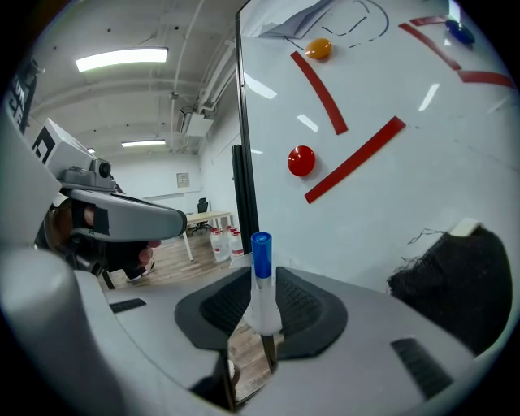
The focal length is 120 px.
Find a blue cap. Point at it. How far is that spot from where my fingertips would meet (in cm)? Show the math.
Where the fingertips would meet: pixel (254, 264), depth ≈ 10.7 cm
Blue cap: pixel (261, 240), depth ≈ 10.6 cm
Forward = object depth - fingertip depth = 10.6 - 10.7 = -0.1 cm
Right of the fingertips ≈ 0.7 cm
Down from the fingertips ≈ -2.3 cm
Straight-line distance = sqrt(forward^2 + right^2 + down^2) = sqrt((-0.1)^2 + 0.7^2 + (-2.3)^2) = 2.4 cm
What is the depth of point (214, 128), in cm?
281.1
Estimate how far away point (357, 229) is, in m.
0.085
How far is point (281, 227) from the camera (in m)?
0.152
